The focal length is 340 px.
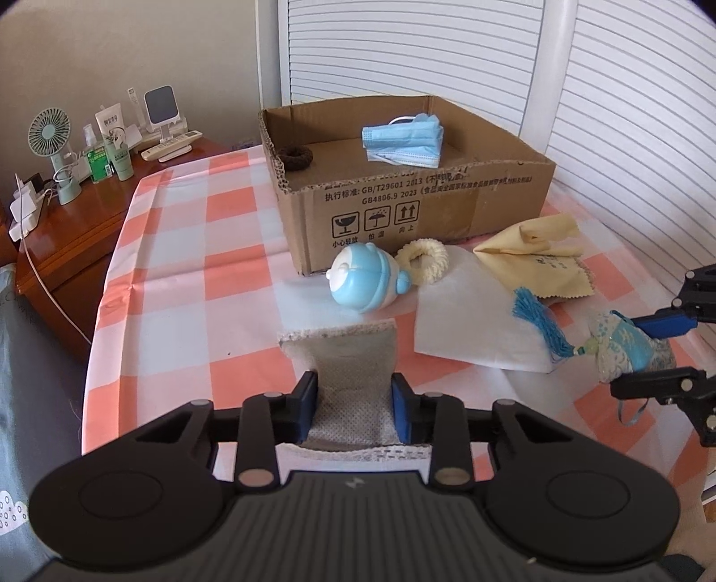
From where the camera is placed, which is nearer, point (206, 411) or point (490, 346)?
point (206, 411)

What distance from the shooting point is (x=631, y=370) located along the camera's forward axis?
12.5 centimetres

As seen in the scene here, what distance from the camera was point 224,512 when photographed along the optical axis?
0.047 metres

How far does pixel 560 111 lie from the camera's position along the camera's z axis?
364mm

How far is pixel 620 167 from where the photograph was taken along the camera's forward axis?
336 mm

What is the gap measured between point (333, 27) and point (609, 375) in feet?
2.804

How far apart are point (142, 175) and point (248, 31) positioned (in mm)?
560

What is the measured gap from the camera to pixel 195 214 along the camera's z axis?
31.4 cm

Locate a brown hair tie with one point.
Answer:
[293, 157]

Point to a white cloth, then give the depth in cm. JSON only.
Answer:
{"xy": [470, 323], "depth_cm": 21.5}

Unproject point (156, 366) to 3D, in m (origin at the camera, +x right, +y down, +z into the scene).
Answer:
(-0.133, 0.046, 0.194)

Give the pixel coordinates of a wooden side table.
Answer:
(67, 242)

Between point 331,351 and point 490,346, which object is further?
point 490,346

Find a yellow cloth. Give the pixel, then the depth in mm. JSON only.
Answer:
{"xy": [537, 264], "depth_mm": 245}

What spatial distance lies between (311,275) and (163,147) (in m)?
0.520

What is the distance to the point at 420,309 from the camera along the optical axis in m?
0.223

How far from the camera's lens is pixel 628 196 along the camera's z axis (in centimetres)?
34.7

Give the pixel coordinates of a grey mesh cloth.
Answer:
(349, 372)

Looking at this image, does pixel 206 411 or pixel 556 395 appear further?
pixel 556 395

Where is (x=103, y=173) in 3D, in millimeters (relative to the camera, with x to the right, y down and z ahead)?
(-509, -257, 502)

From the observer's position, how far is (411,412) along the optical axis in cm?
10.4

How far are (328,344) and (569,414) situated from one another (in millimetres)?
164

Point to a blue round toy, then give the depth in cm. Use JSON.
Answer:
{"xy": [365, 280], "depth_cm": 20.7}
